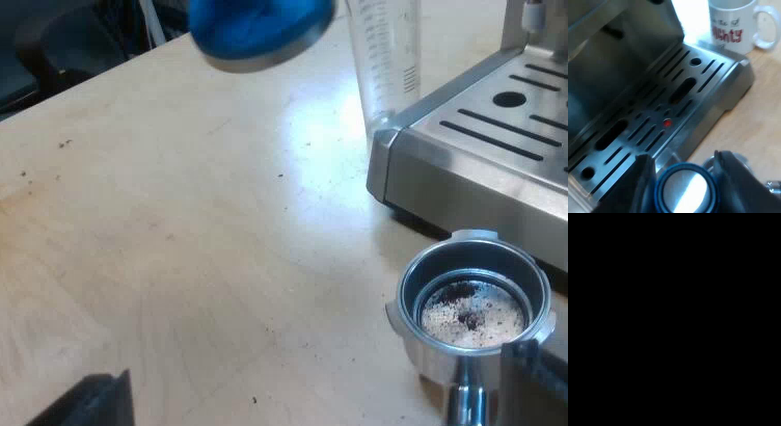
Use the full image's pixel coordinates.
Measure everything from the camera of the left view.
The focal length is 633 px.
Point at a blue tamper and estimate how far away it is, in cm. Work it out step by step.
Position in the image: (262, 30)
Endpoints: (191, 35), (320, 35)
Size in the image = 320 - 191 = 129 px
Physical size ≈ 4.3 cm
Distance from the camera = focal length × physical size / size in the image = 633 × 4.3 / 129 = 21.1 cm
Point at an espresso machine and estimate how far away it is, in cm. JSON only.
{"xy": [516, 167], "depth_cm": 32.1}
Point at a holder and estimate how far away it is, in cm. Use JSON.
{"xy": [475, 308], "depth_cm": 27.3}
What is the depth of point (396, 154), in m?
0.361
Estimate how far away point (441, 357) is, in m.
0.248
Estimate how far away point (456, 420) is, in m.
0.248
